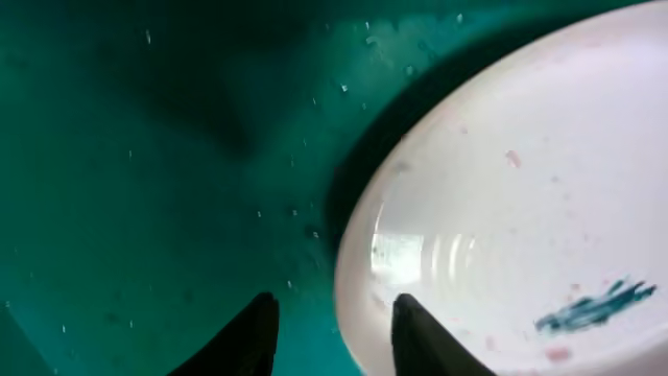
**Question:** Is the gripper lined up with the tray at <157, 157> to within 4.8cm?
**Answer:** no

